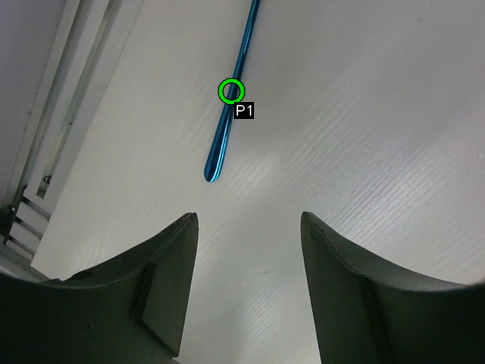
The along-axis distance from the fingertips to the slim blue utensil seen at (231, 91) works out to 8.2 cm.
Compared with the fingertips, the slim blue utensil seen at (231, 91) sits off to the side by 1.1 cm to the left.
